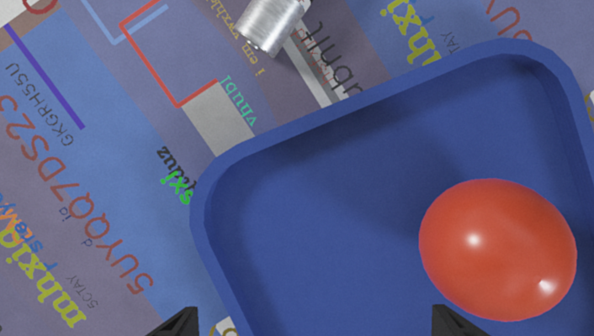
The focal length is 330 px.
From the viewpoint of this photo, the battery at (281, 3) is 0.134 meters away.
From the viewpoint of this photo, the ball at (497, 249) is 0.112 meters away.
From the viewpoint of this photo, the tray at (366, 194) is 0.164 meters away.
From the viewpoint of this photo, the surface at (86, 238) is 0.174 meters away.
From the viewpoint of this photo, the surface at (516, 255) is 0.110 meters away.
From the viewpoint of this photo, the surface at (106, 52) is 0.159 meters away.
